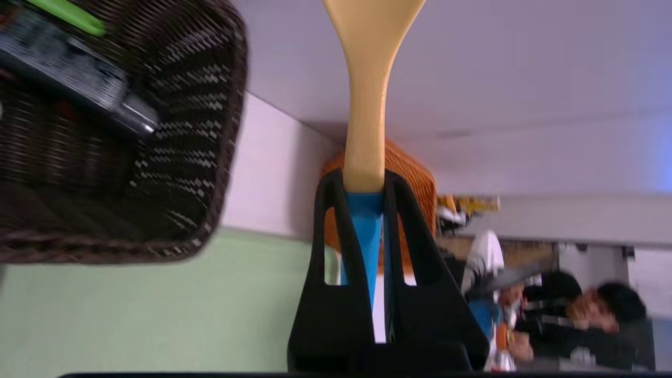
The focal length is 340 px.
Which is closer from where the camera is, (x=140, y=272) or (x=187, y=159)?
(x=187, y=159)

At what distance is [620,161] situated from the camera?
472 millimetres

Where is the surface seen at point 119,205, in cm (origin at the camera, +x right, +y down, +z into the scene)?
(-16.2, 1.4, 25.6)

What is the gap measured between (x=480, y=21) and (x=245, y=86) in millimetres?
185

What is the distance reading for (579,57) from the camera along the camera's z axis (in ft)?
0.904

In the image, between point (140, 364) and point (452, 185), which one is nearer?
point (140, 364)

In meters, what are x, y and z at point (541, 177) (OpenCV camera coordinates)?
(0.363, -0.016, 0.586)

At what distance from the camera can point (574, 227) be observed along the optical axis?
236.0 cm

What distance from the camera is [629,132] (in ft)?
1.263

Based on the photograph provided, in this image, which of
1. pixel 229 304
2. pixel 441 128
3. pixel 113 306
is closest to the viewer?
pixel 113 306

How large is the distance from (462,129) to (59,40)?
418 millimetres

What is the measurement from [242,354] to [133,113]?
0.917ft

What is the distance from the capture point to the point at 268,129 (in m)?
0.430

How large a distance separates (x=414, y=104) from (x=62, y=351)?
0.392 meters

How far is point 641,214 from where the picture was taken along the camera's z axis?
2204 millimetres

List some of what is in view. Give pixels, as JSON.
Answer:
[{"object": "yellow spoon", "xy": [367, 104]}]

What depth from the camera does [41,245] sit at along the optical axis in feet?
0.558

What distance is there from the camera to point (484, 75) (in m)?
0.317
